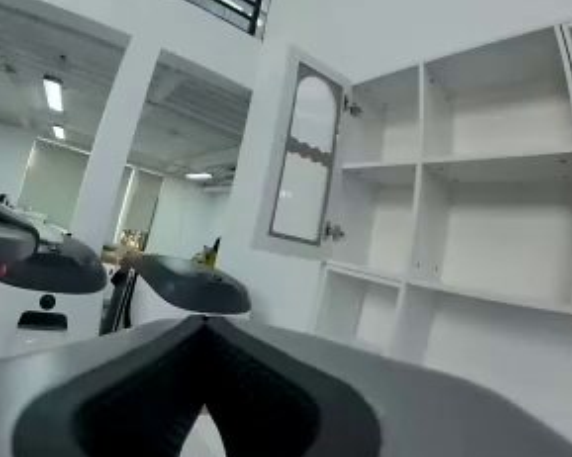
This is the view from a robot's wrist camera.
Which of these is closer to the viewer: the surface at (125, 4) or the door at pixel (305, 159)?
A. the door at pixel (305, 159) B. the surface at (125, 4)
Answer: A
Quick one: the surface at (454, 177) or the surface at (351, 68), which is farther out from the camera?
A. the surface at (454, 177) B. the surface at (351, 68)
Answer: B
Taking 2.7 m as the threshold, is the surface at (242, 196) beyond it from the camera?
A. Yes B. No
Answer: B
Which is nearest the camera out of the surface at (80, 220) and the surface at (202, 4)?
A. the surface at (80, 220) B. the surface at (202, 4)
Answer: A
